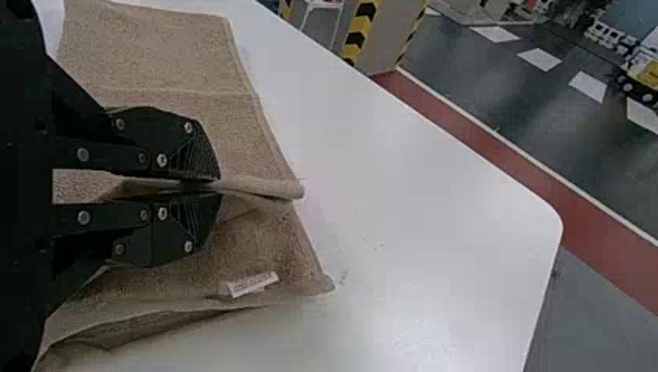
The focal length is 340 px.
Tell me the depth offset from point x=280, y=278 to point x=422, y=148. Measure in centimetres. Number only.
20.9
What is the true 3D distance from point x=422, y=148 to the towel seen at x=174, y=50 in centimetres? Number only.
31.6
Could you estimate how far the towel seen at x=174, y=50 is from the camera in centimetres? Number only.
37.2
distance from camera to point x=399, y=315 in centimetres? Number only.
24.6
